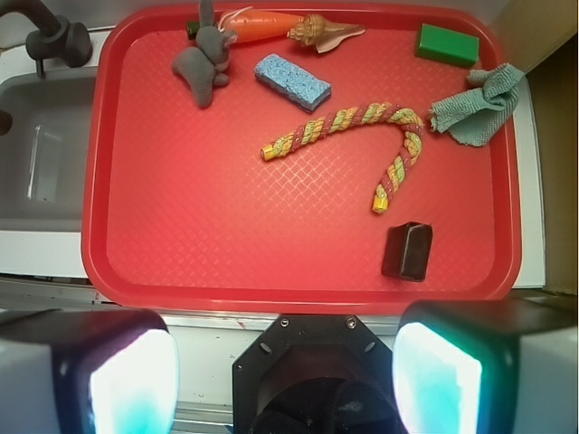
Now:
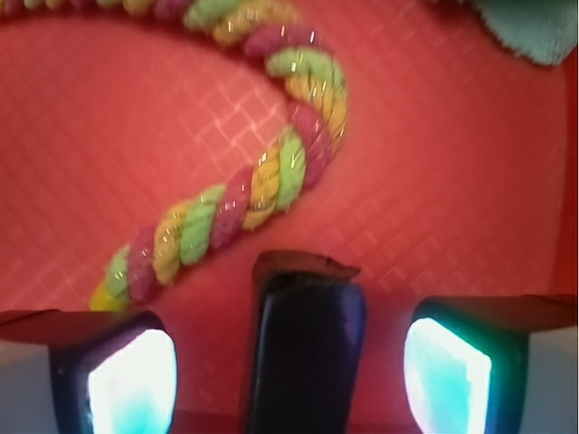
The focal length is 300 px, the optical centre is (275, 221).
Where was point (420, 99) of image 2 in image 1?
[430, 167]
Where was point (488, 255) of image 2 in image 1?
[465, 220]
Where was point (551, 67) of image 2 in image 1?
[482, 146]
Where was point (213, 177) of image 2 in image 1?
[362, 200]
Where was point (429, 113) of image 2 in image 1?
[434, 171]
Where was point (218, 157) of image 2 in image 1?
[363, 193]
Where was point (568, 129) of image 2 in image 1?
[492, 169]
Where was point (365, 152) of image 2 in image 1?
[413, 187]
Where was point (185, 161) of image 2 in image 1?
[352, 195]
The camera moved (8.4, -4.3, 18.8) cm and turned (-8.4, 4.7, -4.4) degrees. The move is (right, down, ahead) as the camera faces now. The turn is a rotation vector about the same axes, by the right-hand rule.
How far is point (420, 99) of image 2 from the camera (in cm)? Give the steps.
Match in image 1: (430, 167)
Lens distortion: small
With the camera's turn undone = (430, 167) rotated by (8.4, -4.7, 4.4) degrees = (410, 134)
Shift in y = 134 - 99 = 35 px
Pixels from centre = 134 - 221 = -87 px
Depth = (focal length * move down - pixels from centre * move ahead) / shift = (300 * (-4.3) - (-87) * 18.8) / 35 = (-1290 - (-1635.6)) / 35 = 345.6 / 35 = 9.9 cm
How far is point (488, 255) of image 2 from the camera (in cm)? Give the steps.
Match in image 1: (465, 220)
Lens distortion: too large to triangulate
Depth by eye ≈ 10.4 cm
